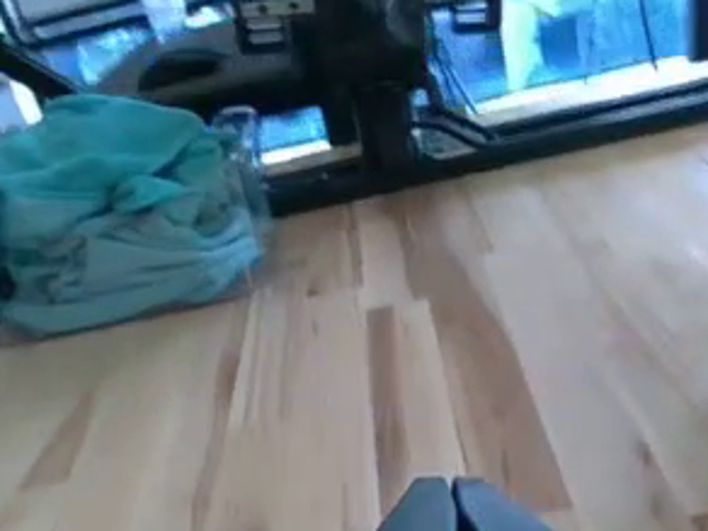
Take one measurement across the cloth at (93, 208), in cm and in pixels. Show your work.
Actual size ≈ 17.1 cm
Opposite edges: (70, 98), (117, 321)
Size in pixels = √((117 - 70)² + (321 - 98)²) = 228 px
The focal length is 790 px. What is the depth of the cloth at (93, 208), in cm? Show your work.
Depth = focal length × actual size / size in pixels = 790 × 17.1 / 228 = 59.3 cm
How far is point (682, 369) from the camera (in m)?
0.421
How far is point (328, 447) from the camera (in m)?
0.430
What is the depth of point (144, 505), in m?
0.420
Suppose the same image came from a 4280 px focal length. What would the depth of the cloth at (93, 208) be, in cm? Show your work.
Depth = focal length × actual size / size in pixels = 4280 × 17.1 / 228 = 321.0 cm
